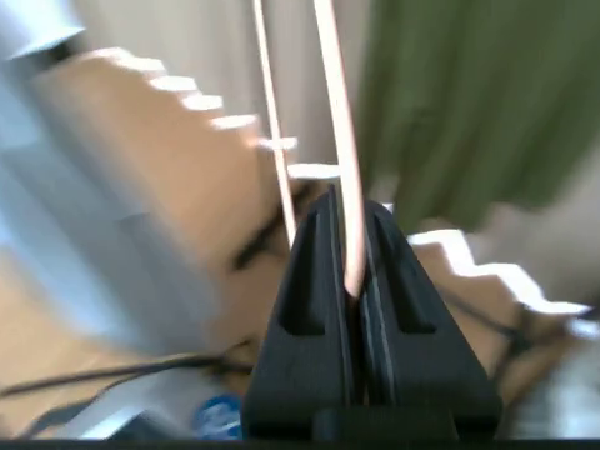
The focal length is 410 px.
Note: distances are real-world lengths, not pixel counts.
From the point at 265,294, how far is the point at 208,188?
404mm

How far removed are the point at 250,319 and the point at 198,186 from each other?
47.0cm

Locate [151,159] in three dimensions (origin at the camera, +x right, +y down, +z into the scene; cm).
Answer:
(-48.9, -21.8, 136.0)

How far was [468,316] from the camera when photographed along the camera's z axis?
1048mm

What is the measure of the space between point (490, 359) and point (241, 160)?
926mm

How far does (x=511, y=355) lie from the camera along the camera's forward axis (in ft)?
3.31

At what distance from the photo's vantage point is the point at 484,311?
1.05m

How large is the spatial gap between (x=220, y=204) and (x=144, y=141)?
38.8 cm

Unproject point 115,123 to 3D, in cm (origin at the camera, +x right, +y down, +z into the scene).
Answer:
(-64.3, -35.7, 143.6)

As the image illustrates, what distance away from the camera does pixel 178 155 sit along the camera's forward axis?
135.8cm

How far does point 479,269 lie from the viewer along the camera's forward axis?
43.48 inches

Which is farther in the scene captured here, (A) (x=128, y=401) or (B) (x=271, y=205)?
(B) (x=271, y=205)

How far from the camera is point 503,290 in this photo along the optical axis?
1.08 m

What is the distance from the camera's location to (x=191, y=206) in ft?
4.12

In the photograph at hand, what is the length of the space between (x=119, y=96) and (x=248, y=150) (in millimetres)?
550

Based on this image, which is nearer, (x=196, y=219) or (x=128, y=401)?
(x=128, y=401)

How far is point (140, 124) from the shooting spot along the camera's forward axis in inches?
56.25

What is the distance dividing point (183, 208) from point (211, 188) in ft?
0.35

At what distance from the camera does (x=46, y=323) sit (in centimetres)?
109.6

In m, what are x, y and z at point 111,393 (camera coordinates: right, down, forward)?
(-0.359, 0.321, 0.782)
